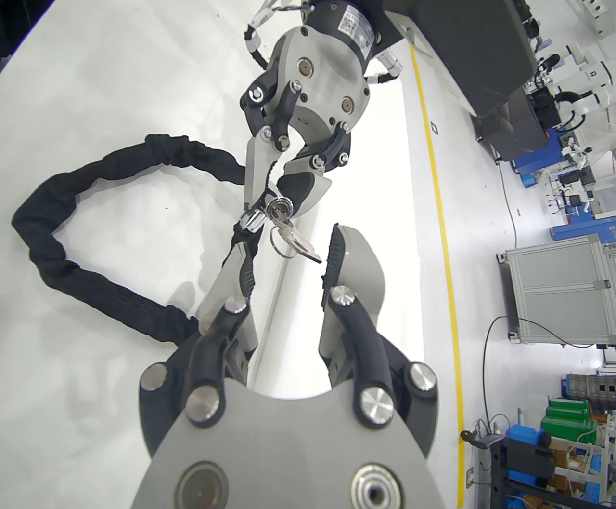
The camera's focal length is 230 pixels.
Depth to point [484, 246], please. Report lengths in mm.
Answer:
It's roughly 2280 mm from the lens.
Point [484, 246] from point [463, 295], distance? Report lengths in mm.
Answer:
851 mm
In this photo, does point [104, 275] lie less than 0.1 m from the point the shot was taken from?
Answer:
No.
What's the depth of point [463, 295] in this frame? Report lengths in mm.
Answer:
It's 1824 mm away.
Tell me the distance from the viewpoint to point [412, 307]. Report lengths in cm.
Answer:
It's 34 cm away.
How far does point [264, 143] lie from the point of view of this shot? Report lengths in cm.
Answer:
15 cm, roughly.
